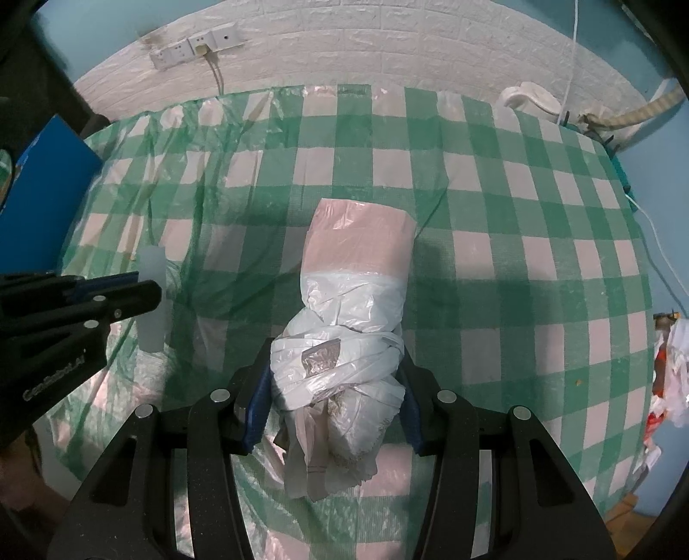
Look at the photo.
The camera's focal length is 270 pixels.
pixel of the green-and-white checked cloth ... (x=495, y=241)
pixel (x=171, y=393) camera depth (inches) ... 6
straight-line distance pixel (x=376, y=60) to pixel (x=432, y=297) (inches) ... 28
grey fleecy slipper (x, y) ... not found
